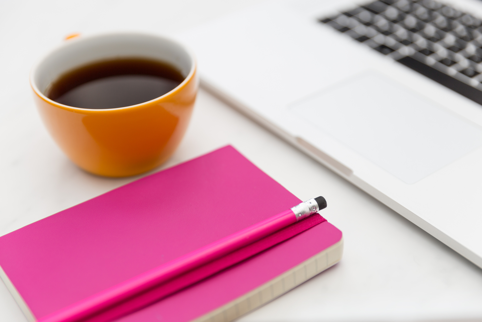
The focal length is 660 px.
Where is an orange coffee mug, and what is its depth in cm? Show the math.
Location: (116, 125)
Opposite edges: (36, 101), (192, 111)
Size in pixels = √((192 − 36)² + (111 − 101)²) = 156 px
Real size ≈ 8.8 cm
Depth = focal length × real size / size in pixels = 660 × 8.8 / 156 = 37.2 cm
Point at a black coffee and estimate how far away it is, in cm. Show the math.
Location: (115, 83)
Opposite edges: (46, 93), (181, 75)
Size in pixels = √((181 − 46)² + (93 − 75)²) = 136 px
Real size ≈ 8.1 cm
Depth = focal length × real size / size in pixels = 660 × 8.1 / 136 = 39.3 cm
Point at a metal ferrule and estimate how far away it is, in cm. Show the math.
Location: (305, 209)
Opposite edges: (294, 214), (317, 203)
Size in pixels = √((317 − 294)² + (214 − 203)²) = 25 px
Real size ≈ 1.3 cm
Depth = focal length × real size / size in pixels = 660 × 1.3 / 25 = 34.3 cm
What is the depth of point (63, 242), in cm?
34.5
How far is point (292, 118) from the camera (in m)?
0.414
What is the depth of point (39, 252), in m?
0.340
